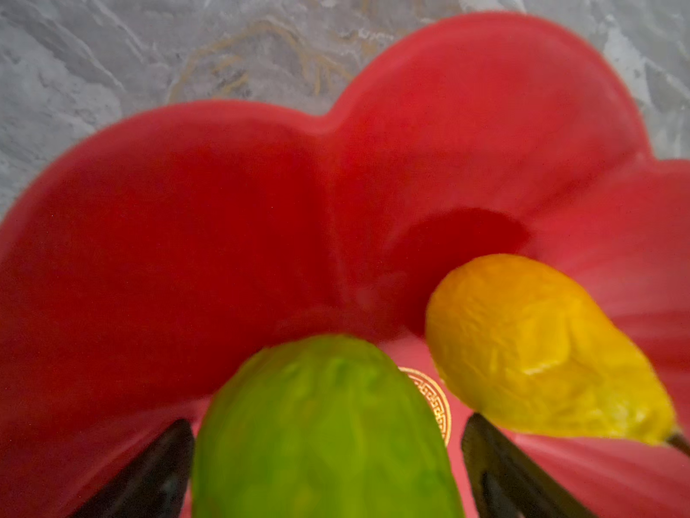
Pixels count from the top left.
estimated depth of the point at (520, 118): 76 millimeters
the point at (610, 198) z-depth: 87 millimeters
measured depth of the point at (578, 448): 138 millimeters
